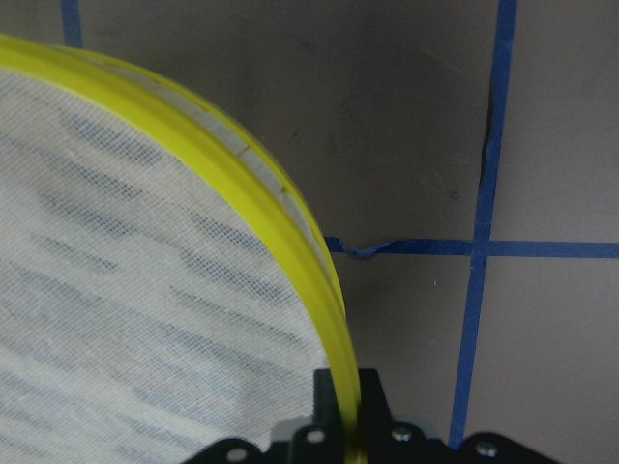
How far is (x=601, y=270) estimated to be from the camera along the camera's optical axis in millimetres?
273

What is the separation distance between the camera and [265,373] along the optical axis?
16.1cm

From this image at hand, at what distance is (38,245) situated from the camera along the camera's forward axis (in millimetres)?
149

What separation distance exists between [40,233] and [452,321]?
0.761 feet

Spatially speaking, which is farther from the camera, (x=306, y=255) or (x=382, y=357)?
(x=382, y=357)

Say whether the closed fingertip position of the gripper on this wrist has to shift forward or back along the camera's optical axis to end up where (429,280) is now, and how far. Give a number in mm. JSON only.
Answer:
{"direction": "forward", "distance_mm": 117}

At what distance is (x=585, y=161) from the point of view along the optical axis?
0.256m

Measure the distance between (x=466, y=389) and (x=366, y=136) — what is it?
7.04 inches

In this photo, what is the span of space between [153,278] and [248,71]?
0.143m

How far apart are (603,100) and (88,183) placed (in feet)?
0.856

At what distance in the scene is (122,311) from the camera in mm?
156

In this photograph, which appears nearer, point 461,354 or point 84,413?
point 84,413

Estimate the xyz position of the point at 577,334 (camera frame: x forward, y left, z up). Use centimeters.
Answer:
(28.5, -17.0, -6.4)

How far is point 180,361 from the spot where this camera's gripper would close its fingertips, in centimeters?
6.0

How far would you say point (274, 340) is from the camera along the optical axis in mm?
156

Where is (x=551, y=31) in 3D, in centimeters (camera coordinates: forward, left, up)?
(23.8, -12.8, 10.8)

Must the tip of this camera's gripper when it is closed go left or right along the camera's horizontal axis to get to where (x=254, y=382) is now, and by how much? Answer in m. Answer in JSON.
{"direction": "left", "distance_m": 0.032}

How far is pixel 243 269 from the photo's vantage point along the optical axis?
14.8cm

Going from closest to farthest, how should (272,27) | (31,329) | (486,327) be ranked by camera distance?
1. (31,329)
2. (272,27)
3. (486,327)

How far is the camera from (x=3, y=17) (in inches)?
9.58

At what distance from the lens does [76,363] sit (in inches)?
6.44

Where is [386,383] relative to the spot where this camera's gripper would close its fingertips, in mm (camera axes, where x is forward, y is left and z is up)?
(137, -38, -42)

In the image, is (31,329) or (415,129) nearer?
(31,329)

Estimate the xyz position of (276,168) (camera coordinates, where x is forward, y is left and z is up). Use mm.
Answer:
(138, 11, 20)

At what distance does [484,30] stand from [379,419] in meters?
0.210

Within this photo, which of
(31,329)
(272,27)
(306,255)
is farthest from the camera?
(272,27)

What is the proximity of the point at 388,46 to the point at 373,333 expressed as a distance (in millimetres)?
171
